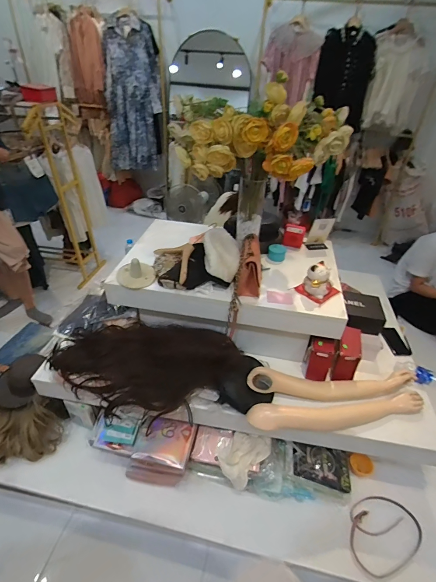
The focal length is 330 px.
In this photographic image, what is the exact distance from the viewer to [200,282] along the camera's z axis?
3.940ft

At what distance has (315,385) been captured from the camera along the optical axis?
3.867ft

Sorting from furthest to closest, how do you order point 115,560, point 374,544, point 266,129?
point 115,560, point 374,544, point 266,129

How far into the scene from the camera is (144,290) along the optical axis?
1.171m

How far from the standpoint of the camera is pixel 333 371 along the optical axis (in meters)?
1.227

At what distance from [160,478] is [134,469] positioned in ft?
0.323

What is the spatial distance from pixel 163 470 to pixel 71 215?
1.958 m

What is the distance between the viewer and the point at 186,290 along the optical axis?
1187 millimetres

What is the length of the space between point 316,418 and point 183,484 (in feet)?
1.799

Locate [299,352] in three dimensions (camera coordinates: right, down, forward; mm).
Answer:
(324, 244, 1288)

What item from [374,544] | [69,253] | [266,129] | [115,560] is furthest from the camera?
[69,253]

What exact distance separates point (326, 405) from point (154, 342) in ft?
2.099

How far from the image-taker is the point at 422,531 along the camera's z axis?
109.0 centimetres

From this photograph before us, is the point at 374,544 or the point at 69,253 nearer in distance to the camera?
the point at 374,544

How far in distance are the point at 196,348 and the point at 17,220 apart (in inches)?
64.54

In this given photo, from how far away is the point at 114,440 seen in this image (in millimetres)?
1176

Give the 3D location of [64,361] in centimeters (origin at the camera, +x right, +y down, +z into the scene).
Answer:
(-57.2, 26.2, 121.7)

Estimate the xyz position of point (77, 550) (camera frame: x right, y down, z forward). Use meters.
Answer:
(-0.542, 1.000, 1.247)

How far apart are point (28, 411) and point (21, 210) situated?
1.389 metres

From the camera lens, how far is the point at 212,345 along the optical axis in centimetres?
114.4

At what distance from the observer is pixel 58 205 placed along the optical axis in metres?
2.427

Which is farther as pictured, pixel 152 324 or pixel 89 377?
pixel 152 324
